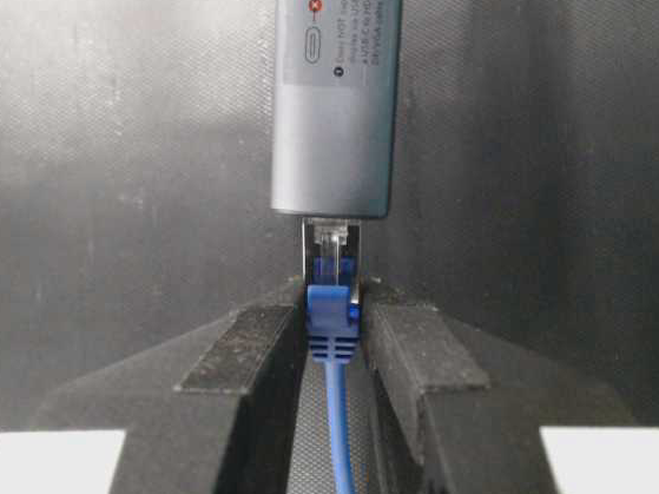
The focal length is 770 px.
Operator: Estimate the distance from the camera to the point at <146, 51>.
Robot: 8.5 inches, roughly.
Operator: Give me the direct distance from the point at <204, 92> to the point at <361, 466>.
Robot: roughly 4.3 inches
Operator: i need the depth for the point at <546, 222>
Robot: The point at <546, 222> sits about 7.9 inches away.
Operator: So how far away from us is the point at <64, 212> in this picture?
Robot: 8.5 inches.
